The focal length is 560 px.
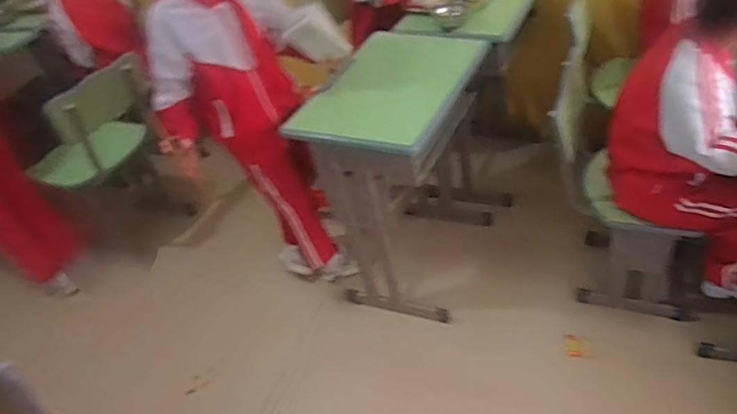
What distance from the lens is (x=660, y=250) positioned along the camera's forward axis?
1.627 meters

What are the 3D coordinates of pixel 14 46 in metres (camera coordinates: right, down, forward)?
(-1.334, -0.609, 2.438)

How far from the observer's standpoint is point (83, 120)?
203.8 centimetres

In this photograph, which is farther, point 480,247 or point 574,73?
point 480,247

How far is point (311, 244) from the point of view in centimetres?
198.7

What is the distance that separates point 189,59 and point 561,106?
948 millimetres

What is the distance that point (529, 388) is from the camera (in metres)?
1.751

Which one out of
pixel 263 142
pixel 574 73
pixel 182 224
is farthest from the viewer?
pixel 182 224

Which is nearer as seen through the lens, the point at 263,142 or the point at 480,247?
the point at 263,142

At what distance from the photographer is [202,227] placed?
2.455m

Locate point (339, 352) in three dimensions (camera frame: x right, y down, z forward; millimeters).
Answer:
(-84, 475, 1817)

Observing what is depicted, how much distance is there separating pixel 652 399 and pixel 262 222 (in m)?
1.635

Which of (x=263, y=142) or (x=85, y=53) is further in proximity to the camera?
(x=85, y=53)

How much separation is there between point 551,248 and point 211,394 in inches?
49.18

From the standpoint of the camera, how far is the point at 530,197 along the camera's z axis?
81.65 inches

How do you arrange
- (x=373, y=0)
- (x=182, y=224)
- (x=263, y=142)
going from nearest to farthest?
1. (x=263, y=142)
2. (x=373, y=0)
3. (x=182, y=224)

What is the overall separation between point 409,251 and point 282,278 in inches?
20.04

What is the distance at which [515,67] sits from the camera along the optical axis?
2.428m

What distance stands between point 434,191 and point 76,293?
4.767 feet

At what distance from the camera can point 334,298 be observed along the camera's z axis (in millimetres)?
2016

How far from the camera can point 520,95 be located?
2507 mm

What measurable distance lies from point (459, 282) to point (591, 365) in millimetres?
538

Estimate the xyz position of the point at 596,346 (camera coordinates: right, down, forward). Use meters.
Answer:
(0.770, 0.471, 1.754)
